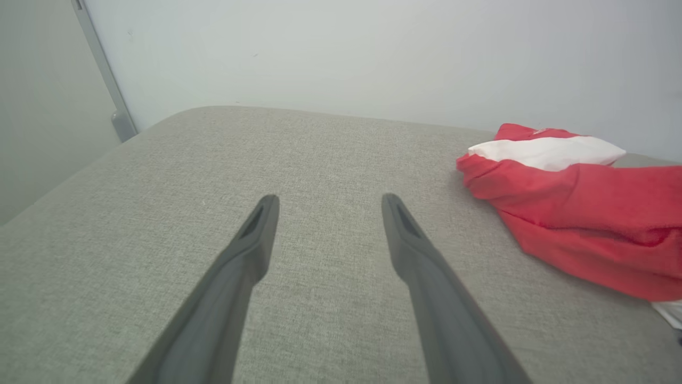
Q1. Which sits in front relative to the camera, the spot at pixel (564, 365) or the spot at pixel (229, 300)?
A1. the spot at pixel (229, 300)

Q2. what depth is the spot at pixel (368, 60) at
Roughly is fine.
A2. 0.53 m.

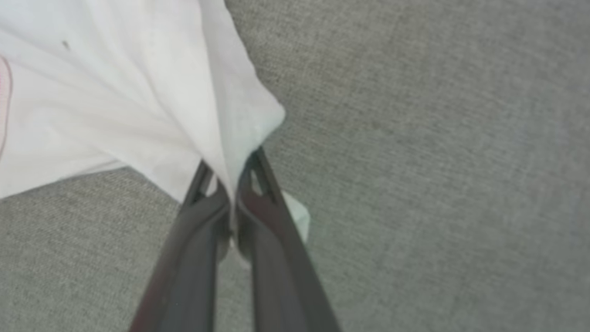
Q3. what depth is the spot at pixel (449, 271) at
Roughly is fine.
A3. 0.15 m.

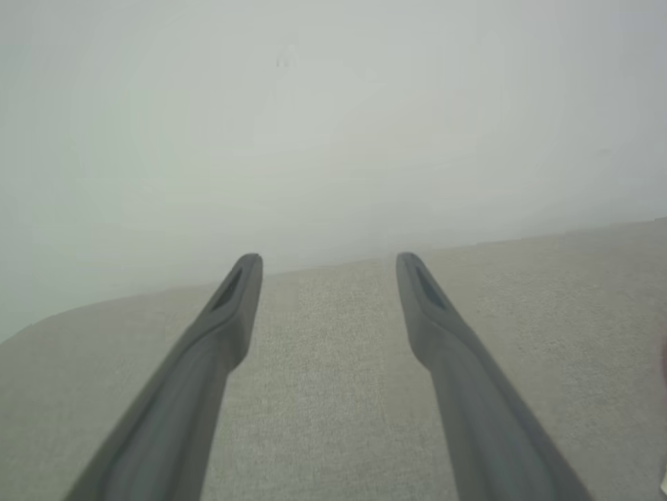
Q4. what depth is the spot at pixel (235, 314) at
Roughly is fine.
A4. 0.08 m.

